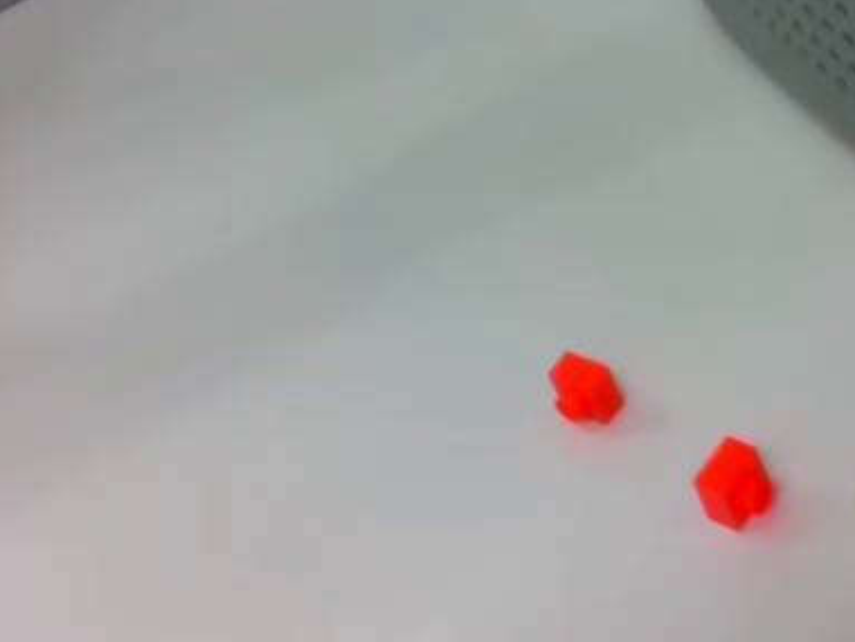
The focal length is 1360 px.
Quick check: width of the small red block seen at (736, 489)? Measure in mm.
About 18 mm across.
Depth estimate for the small red block seen at (736, 489), please. Measure in mm.
Close to 330 mm.
